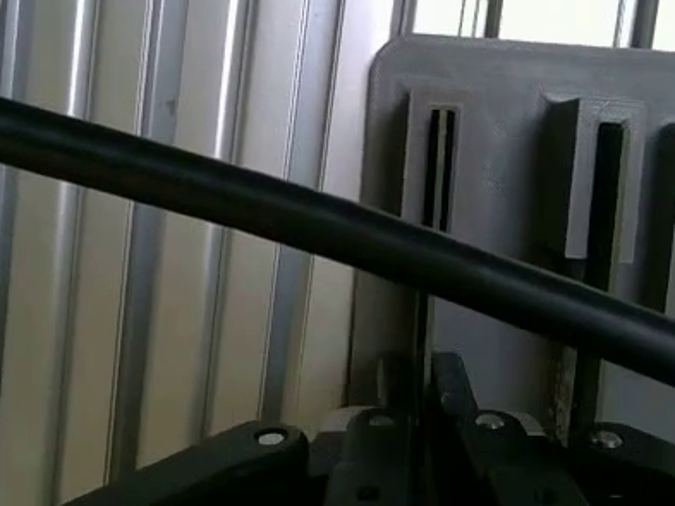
Q: Going by depth from the camera, is the surface at (555, 225) the nearer one relative to the surface at (100, 462)? True or false?
A: True
Q: How far is it from the surface at (505, 126) over to the surface at (100, 462), in centimeters? Tell me briefly.
A: Roughly 14.1 cm in a straight line.
Q: distance camera the surface at (50, 259)
Measure in centimeters. Tell me briefly.
A: Looks like 18.5 cm.
Q: Relative to the camera, is the surface at (488, 292) nearer than the surface at (188, 222)? True or false?
A: True
Q: how far is the surface at (188, 222) from the surface at (555, 225) in real life
Measure in centimeters. Tell me briefly.
A: The distance is about 9.4 cm.
Q: How far off is the surface at (280, 253) from whoever took this picture, in centimeters? Tell me briefly.
A: It's roughly 18.1 cm from the lens.
